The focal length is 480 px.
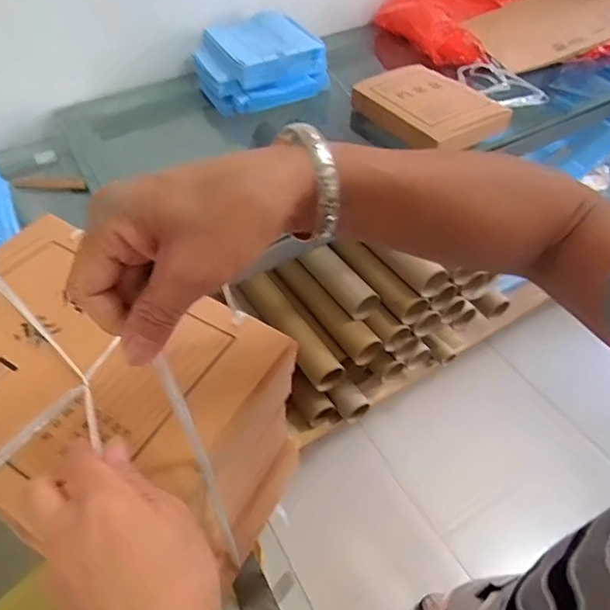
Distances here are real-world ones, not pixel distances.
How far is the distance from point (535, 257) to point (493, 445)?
1.514 m

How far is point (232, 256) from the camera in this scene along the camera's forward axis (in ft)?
0.732

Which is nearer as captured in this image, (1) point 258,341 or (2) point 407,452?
(1) point 258,341

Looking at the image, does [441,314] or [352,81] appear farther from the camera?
[352,81]

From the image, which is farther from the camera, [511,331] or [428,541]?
[511,331]

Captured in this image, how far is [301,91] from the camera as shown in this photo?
122.8 cm

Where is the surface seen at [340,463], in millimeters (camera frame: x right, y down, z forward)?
(109, 486, 1490)

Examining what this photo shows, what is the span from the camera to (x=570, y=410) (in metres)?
1.674

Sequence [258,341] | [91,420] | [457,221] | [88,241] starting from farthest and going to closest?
[258,341]
[91,420]
[457,221]
[88,241]

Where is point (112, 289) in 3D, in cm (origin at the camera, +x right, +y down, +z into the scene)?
(-9.8, -0.8, 24.7)

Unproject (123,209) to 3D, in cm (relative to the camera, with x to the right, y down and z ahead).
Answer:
(-8.2, -4.3, 21.6)

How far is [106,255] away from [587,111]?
1340 millimetres

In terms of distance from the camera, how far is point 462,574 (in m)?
1.331

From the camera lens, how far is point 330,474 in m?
1.477

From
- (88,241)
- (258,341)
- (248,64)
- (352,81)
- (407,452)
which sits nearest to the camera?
(88,241)

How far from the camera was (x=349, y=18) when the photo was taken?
61.57 inches

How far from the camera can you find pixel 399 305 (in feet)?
3.927

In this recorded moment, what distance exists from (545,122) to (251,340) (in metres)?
1.191

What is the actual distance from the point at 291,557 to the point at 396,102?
48.23 inches

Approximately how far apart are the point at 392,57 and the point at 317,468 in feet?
4.456

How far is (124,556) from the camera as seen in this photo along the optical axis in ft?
0.799

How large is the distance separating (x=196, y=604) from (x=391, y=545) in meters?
1.295

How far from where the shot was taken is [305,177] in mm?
235
